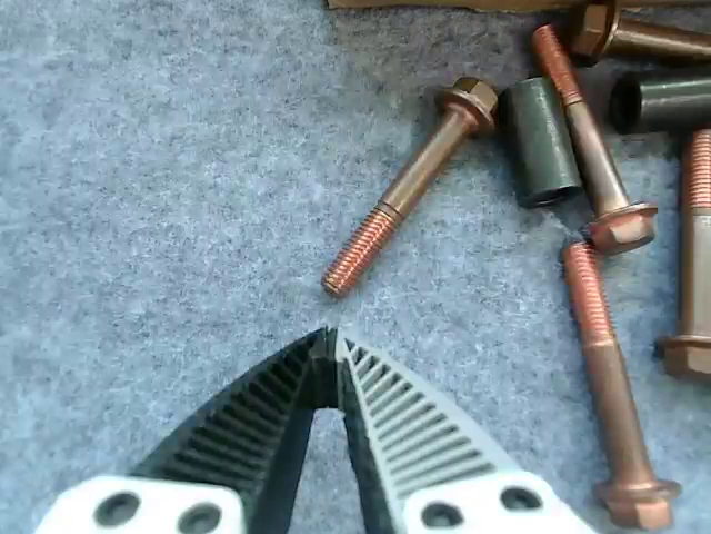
Question: Which is farther out, the point at (663, 518) or the point at (650, 188)? Tell me briefly.
Answer: The point at (650, 188) sits farther back.

Question: Where along the depth axis is the point at (323, 502), counting from the camera? Roughly is fine. Tell me briefly.
Answer: 0.13 metres from the camera.

Question: What's the distance from my viewpoint to the point at (379, 278)? Roughly is fine. Tell me briefly.
Answer: Approximately 0.15 metres.

